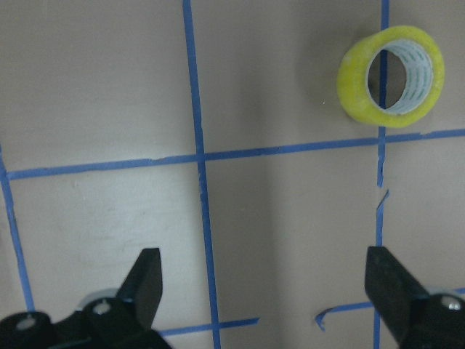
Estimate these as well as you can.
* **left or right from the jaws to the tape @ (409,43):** Right.
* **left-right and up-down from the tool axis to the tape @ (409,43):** Right by 17.7 cm; up by 13.6 cm.
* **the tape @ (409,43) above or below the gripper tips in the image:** Above.
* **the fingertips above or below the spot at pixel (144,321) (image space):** Above.
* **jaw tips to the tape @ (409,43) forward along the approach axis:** 26.4 cm.
